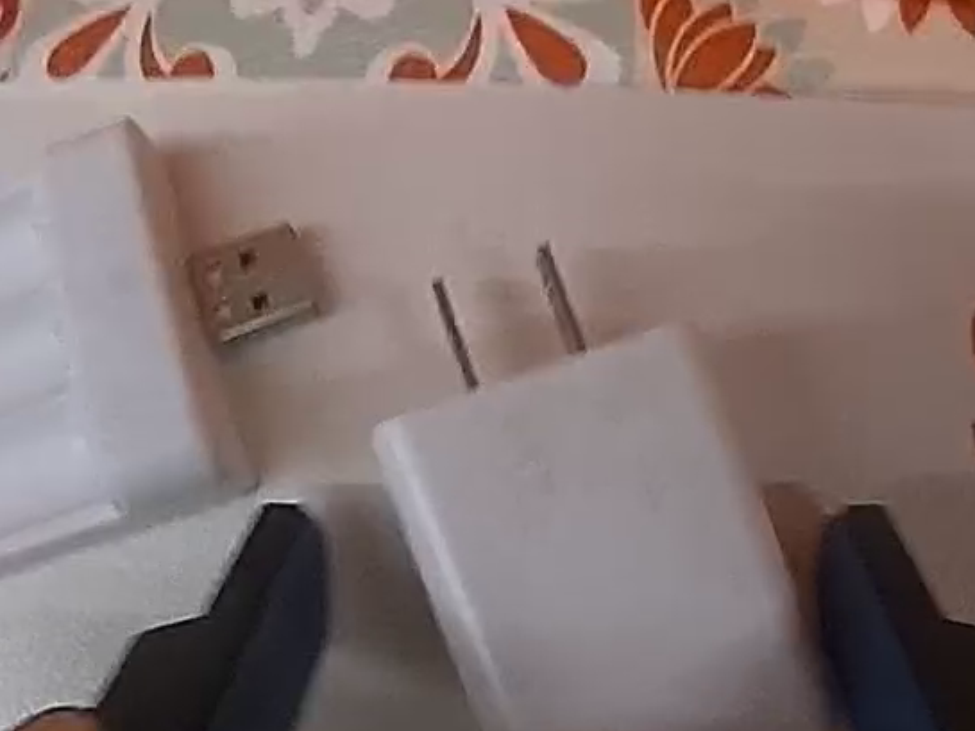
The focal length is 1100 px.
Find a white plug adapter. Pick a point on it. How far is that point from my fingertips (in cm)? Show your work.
Where the fingertips would meet: at (568, 540), depth: about 13.1 cm
White plug adapter: at (578, 510), depth: about 10.7 cm
Ahead = object depth - fingertip depth = 10.7 - 13.1 = -2.4 cm
Right of the fingertips: about 0.1 cm
Down from the fingertips: about -0.9 cm
Total distance = sqrt(ahead^2 + right^2 + down^2) = sqrt((-2.4)^2 + 0.1^2 + (-0.9)^2) = 2.6 cm
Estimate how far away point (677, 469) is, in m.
0.109
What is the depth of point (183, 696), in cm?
8.3
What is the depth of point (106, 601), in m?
0.122
